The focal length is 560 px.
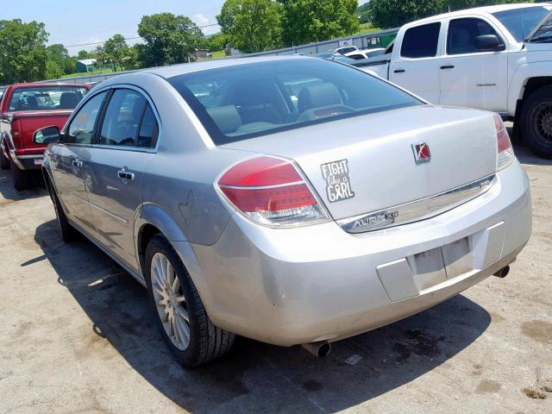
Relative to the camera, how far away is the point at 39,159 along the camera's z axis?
871cm

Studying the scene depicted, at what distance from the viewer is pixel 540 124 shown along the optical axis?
6.98 meters

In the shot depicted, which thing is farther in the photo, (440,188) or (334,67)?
(334,67)

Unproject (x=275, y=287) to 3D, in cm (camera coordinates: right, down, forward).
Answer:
(0, 34, 238)

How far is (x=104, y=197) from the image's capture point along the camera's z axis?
12.8ft

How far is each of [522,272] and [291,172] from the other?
2294mm

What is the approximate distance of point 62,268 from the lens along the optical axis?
5.23 meters

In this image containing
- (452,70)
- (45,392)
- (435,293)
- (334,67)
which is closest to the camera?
(435,293)

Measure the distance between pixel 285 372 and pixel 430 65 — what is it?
6.28 m

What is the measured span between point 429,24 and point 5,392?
24.0ft

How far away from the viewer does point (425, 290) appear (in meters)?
2.56

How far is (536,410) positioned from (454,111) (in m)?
1.55

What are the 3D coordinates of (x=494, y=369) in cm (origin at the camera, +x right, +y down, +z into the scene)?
(110, 82, 284)

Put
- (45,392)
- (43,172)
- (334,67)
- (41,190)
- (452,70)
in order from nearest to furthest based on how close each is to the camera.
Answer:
(45,392)
(334,67)
(43,172)
(452,70)
(41,190)

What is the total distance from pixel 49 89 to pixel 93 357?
7715 millimetres

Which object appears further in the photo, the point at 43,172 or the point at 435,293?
the point at 43,172

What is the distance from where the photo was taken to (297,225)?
2412 millimetres

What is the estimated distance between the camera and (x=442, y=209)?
8.86ft

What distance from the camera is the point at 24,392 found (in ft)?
10.3

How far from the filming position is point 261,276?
2.40 meters

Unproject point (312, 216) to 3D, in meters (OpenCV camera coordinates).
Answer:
(0.16, 0.04, 2.43)

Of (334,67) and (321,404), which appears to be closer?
(321,404)

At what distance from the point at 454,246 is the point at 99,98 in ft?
9.95
